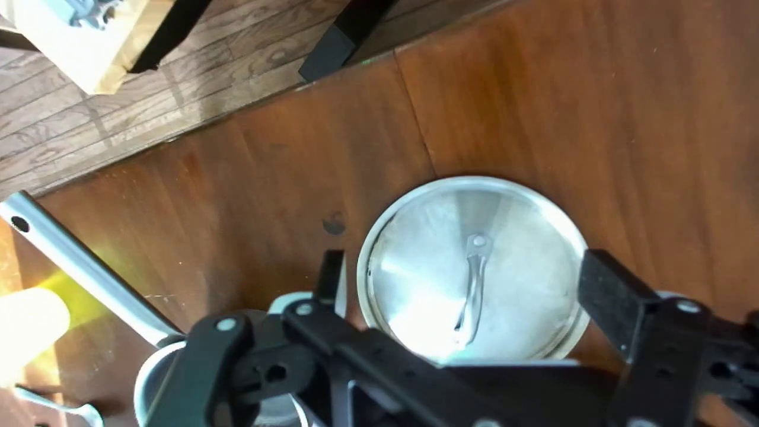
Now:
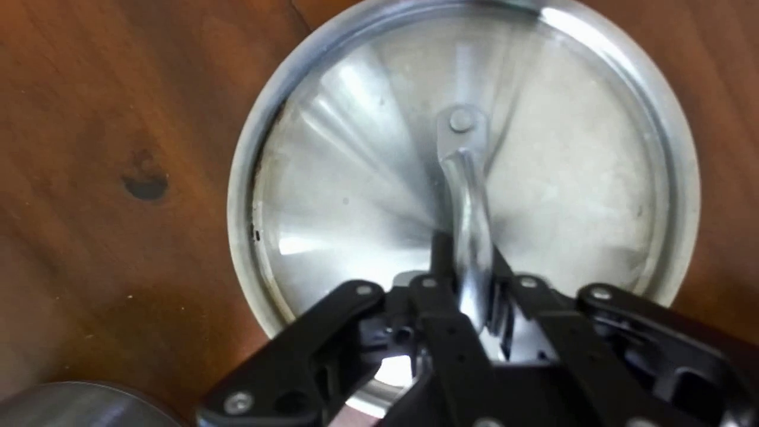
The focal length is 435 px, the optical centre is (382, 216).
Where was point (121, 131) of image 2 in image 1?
[330, 200]
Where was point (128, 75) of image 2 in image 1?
[342, 176]
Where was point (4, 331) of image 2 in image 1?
[235, 277]
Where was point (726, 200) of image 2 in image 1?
hidden
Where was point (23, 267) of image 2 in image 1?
[257, 248]
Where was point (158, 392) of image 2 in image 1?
hidden
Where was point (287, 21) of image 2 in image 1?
[426, 174]
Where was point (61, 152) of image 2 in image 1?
[296, 201]
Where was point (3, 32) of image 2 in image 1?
[289, 143]
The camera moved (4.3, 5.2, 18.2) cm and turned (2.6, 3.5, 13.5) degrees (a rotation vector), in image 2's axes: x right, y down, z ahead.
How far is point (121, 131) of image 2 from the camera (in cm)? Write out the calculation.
Match in image 1: (330, 200)
Lens distortion: small
Corrected for the turn = (330, 200) rotated by (-2.6, -3.5, -13.5) degrees = (303, 235)
Shift in x = 303 − 121 = 182 px
Pixels from centre = 303 − 382 = -79 px
Depth = (focal length × move right − pixels from centre × move ahead) / shift = (435 × 4.3 − (-79) × 18.2) / 182 = (1870.5 − (-1437.8)) / 182 = 3308.3 / 182 = 18.2 cm
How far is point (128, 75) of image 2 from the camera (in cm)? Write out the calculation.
Match in image 1: (342, 176)
Lens distortion: small
Corrected for the turn = (342, 176) rotated by (-2.6, -3.5, -13.5) degrees = (309, 209)
Shift in x = 309 − 128 = 181 px
Pixels from centre = 309 − 382 = -73 px
Depth = (focal length × move right − pixels from centre × move ahead) / shift = (435 × 4.3 − (-73) × 18.2) / 181 = (1870.5 − (-1328.6)) / 181 = 3199.1 / 181 = 17.7 cm
